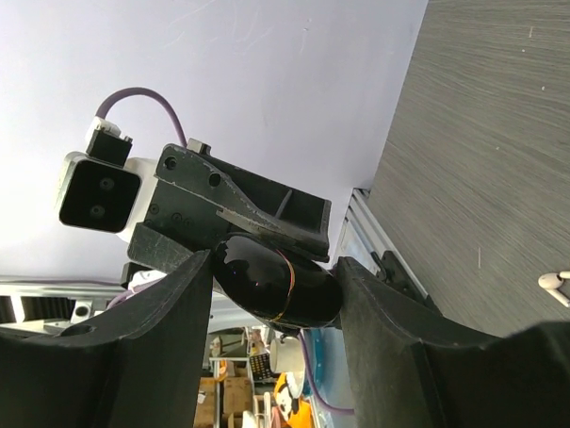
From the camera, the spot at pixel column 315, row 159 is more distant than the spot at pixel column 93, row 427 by 699 mm.
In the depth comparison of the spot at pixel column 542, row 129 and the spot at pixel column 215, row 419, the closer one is the spot at pixel column 542, row 129.
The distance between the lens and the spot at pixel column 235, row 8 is 600 mm.
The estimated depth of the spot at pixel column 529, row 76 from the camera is 376 mm.
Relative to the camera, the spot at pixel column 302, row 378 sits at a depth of 910 mm.
